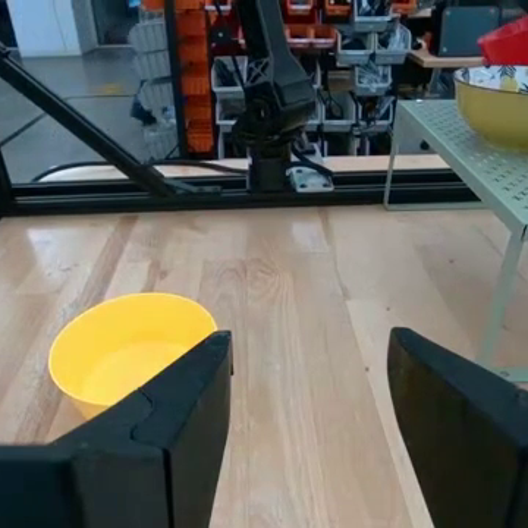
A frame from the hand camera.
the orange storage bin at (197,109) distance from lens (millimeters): 2483
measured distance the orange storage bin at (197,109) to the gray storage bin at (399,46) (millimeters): 1048
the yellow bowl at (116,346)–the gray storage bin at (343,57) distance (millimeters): 1911
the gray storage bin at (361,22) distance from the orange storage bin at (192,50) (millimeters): 848
